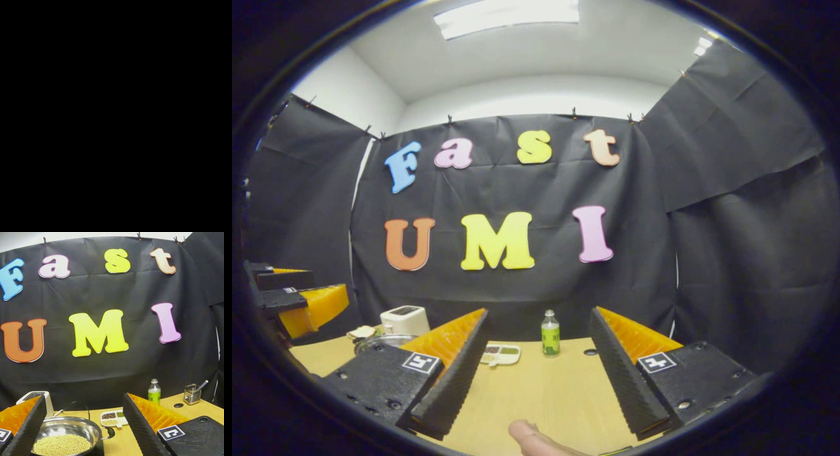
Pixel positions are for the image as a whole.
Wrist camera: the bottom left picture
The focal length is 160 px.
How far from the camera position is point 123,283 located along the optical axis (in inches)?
38.98

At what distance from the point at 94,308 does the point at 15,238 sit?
5.047 ft

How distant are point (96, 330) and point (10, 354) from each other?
1.906ft

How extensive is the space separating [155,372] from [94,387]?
0.394 m

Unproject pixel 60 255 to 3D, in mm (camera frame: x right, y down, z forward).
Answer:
(-355, -739, 900)

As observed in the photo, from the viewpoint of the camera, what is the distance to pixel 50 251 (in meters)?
0.891

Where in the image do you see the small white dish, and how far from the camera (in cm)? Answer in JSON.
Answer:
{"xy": [113, 417], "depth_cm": 66.2}

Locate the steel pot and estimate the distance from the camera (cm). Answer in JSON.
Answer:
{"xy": [65, 439], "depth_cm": 41.7}

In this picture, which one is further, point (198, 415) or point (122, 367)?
point (122, 367)

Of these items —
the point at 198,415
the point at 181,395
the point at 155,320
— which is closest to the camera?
the point at 198,415

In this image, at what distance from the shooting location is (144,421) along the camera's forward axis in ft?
0.318

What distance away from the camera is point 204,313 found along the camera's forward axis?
996 mm

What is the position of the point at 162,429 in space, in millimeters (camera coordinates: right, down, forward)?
(33, 60, 77)

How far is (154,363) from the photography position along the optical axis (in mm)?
944

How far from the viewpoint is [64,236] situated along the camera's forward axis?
1.154m

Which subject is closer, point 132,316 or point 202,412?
point 202,412

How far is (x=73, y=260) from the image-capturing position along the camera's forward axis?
36.23 inches

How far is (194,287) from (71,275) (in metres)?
0.952

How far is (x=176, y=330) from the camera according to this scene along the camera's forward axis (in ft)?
3.203
